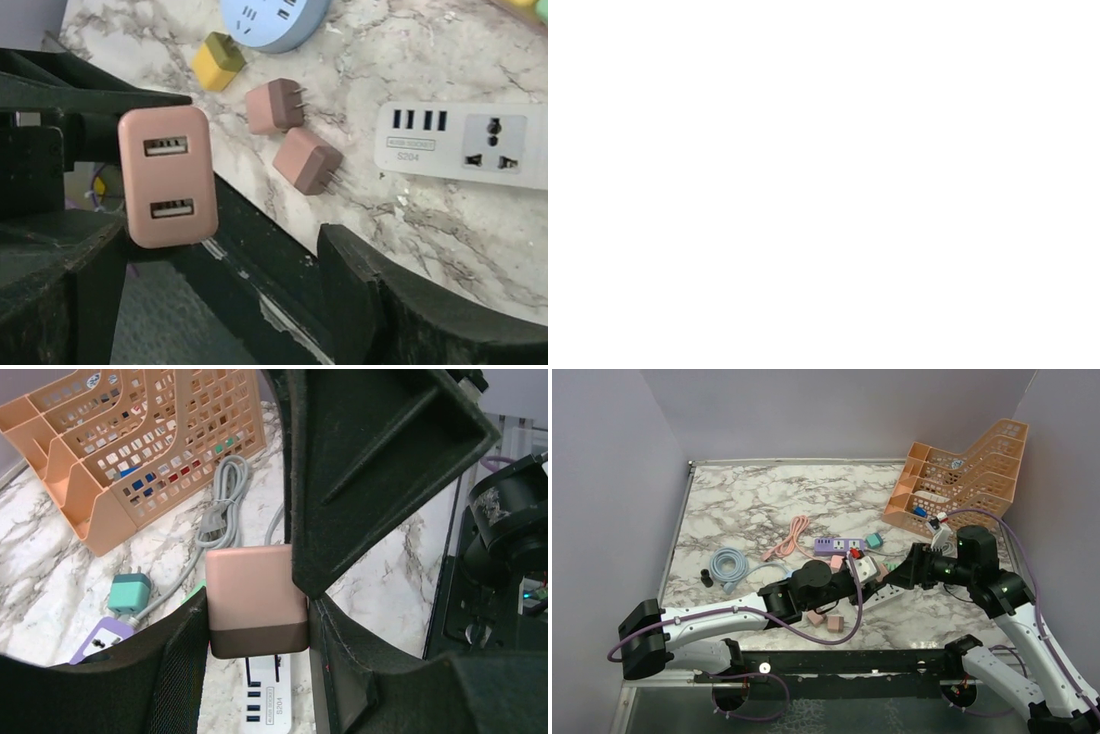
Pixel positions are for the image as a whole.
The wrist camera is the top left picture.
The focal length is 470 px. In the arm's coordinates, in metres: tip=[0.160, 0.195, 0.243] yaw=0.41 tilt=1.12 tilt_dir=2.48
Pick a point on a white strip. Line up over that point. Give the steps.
White strip: pixel (530, 147)
Spot straight below the gripper: (223, 229)
Gap right in the image: about 0.042 m
Gap up in the image: about 0.035 m
Image right, in the arm's axes = (cos(yaw), sin(yaw)) = (cos(0.41), sin(0.41)) = (0.917, 0.399)
Image up, in the arm's axes = (-sin(yaw), cos(yaw)) = (-0.399, 0.917)
Move = gap right * image right + gap up * image up = 0.042 * (0.917, 0.399) + 0.035 * (-0.399, 0.917) = (0.025, 0.049) m
Goal = tip + move = (0.160, 0.195) + (0.025, 0.049) = (0.185, 0.244) m
Length of the move = sqrt(0.025^2 + 0.049^2) = 0.055 m
Already lined up (within 0.02 m)? 0.055 >= 0.02, so no
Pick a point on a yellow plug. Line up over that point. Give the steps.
Yellow plug: pixel (217, 60)
Spot straight below the gripper: (223, 229)
Gap right in the image: about -0.220 m
Gap up in the image: about 0.135 m
Image right, in the arm's axes = (cos(yaw), sin(yaw)) = (cos(0.41), sin(0.41)) = (0.917, 0.399)
Image up, in the arm's axes = (-sin(yaw), cos(yaw)) = (-0.399, 0.917)
Move = gap right * image right + gap up * image up = -0.220 * (0.917, 0.399) + 0.135 * (-0.399, 0.917) = (-0.256, 0.036) m
Goal = tip + move = (0.160, 0.195) + (-0.256, 0.036) = (-0.096, 0.231) m
Length of the move = sqrt((-0.256)^2 + 0.036^2) = 0.259 m
Already lined up (within 0.02 m)? 0.259 >= 0.02, so no
